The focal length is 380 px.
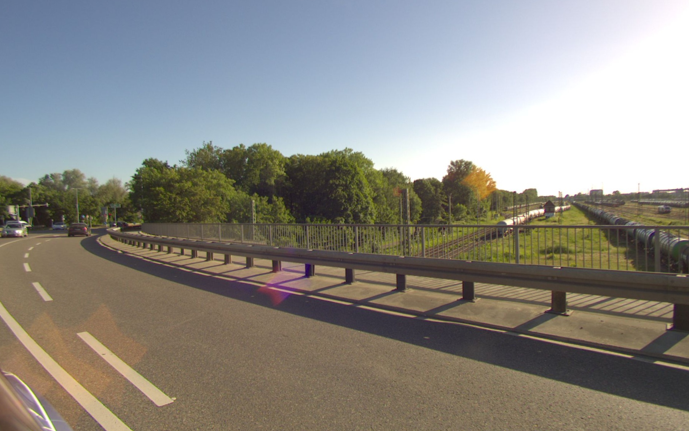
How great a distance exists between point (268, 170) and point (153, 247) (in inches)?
2388

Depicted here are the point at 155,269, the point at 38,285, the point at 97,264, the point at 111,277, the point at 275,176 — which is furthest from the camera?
the point at 275,176

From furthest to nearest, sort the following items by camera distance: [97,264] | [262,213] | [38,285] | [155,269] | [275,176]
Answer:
[275,176] > [262,213] > [97,264] > [155,269] > [38,285]

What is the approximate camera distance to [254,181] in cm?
7719

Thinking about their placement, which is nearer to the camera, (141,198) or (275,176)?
(141,198)

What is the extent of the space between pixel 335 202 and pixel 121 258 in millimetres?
63225

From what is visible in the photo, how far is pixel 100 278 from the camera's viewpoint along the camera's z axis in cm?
1016

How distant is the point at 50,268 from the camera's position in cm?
1245

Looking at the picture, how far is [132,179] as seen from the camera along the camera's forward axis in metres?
75.8

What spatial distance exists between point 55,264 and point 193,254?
5265mm

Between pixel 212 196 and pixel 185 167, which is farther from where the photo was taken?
pixel 185 167

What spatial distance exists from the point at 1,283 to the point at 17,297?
2.62 metres

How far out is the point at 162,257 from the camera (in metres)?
15.0

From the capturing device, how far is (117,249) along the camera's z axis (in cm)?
2080

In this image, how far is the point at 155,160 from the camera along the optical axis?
7698 cm

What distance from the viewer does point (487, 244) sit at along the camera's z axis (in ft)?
28.6

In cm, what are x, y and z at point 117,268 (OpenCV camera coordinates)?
(-750, 170, 1241)

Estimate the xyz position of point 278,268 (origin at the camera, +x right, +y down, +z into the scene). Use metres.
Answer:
(-1.70, 1.33, 9.76)

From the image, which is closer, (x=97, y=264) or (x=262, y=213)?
(x=97, y=264)

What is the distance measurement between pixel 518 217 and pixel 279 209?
41.8 meters

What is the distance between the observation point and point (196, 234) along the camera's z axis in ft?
67.9

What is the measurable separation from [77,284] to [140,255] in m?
7.39

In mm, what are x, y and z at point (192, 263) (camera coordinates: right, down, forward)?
(-5026, 1554, 12452)
